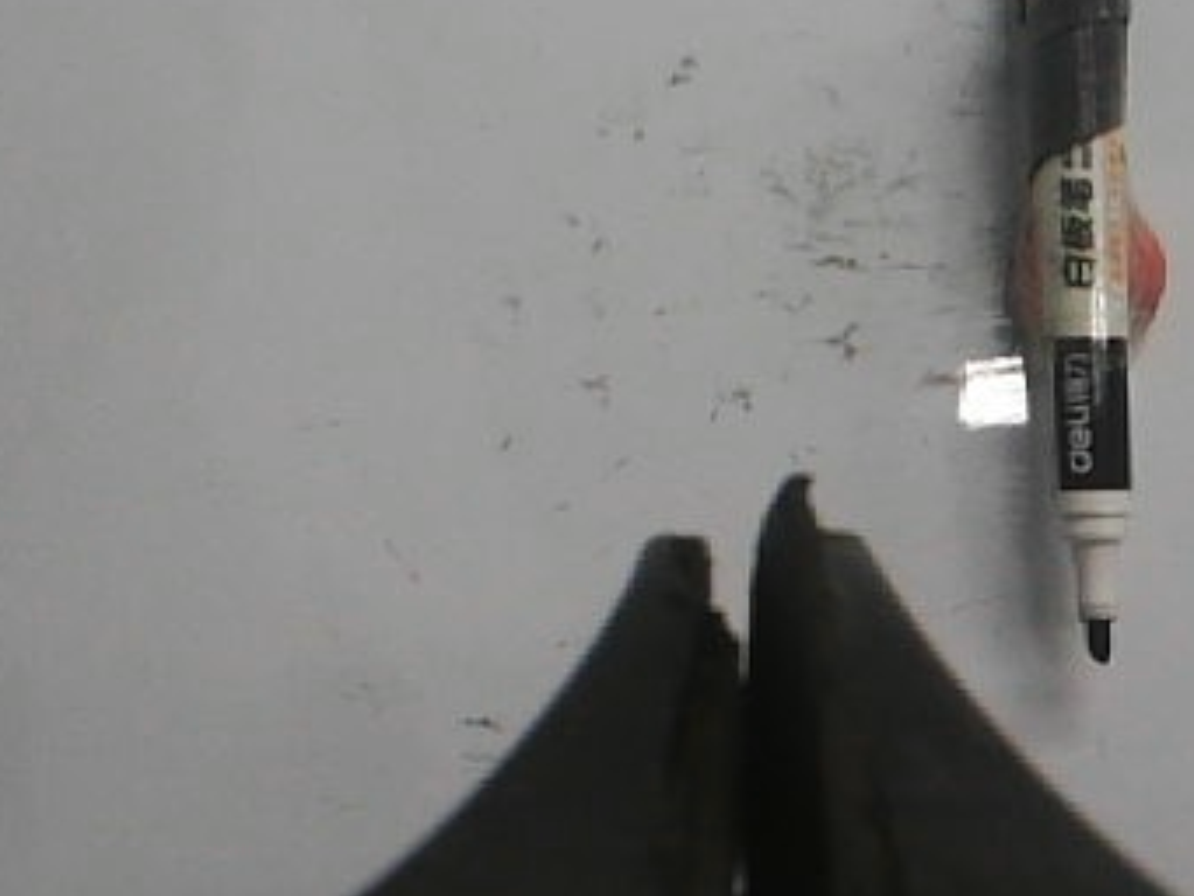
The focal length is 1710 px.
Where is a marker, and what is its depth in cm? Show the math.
Location: (1076, 1)
Edge pixels: (1031, 289), (1129, 286)
Size in pixels = √((1129 − 1031)² + (289 − 286)²) = 98 px
Physical size ≈ 1.8 cm
Distance = focal length × physical size ÷ size in pixels = 1710 × 1.8 ÷ 98 = 31.4 cm
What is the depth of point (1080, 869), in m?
0.074
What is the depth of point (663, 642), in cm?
10.2
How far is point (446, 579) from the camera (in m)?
0.340
